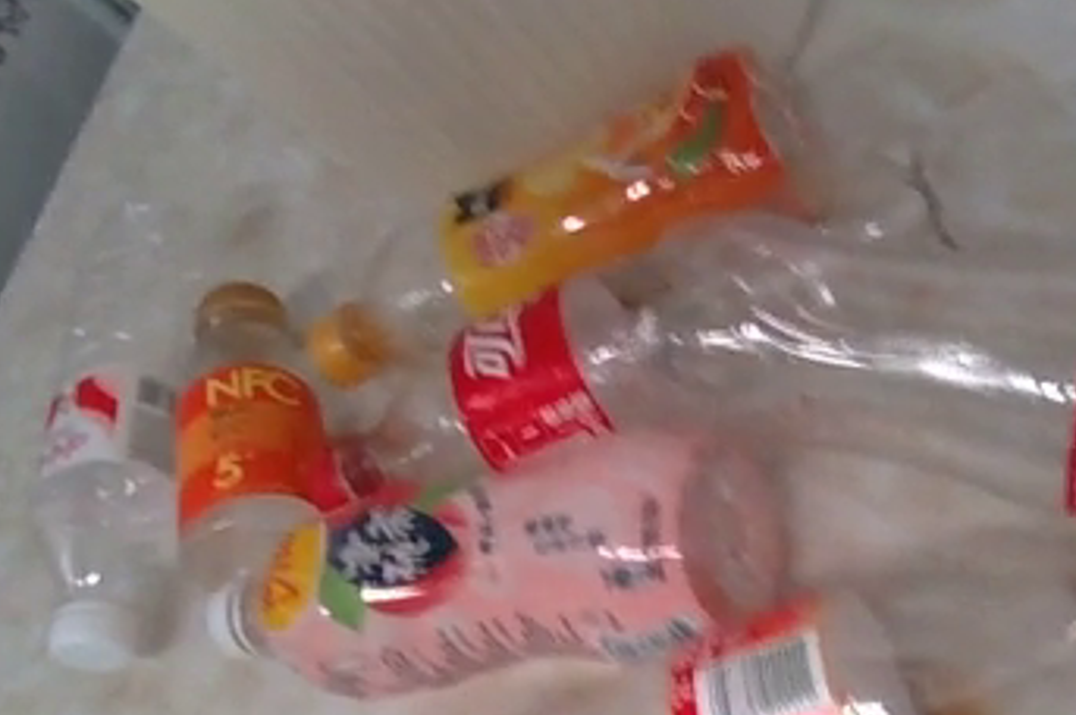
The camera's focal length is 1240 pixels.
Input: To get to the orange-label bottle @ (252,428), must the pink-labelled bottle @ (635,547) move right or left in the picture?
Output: left
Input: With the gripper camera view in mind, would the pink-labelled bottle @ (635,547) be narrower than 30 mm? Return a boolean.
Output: false
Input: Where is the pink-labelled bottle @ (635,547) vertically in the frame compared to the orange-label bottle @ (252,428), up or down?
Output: down
